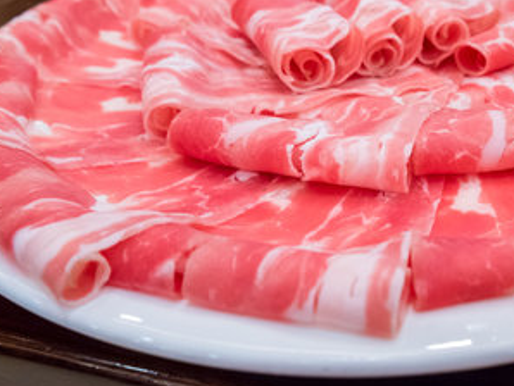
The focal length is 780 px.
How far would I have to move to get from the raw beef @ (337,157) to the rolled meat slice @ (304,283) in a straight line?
about 59 millimetres

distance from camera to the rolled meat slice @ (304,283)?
about 228 millimetres

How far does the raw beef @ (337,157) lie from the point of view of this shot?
about 274 millimetres

